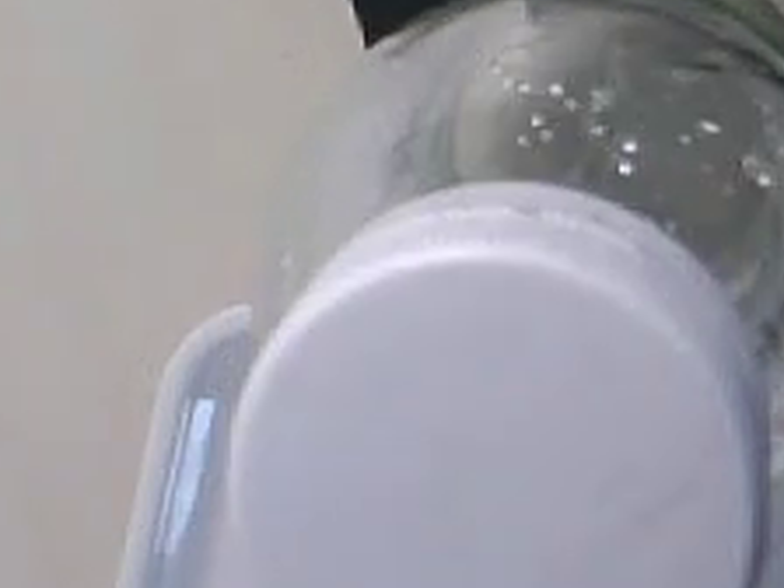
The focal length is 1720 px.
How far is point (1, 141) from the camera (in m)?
0.406
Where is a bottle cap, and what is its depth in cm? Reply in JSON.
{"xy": [498, 439], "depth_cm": 12.4}
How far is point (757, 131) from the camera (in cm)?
17.9
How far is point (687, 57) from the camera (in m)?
0.179
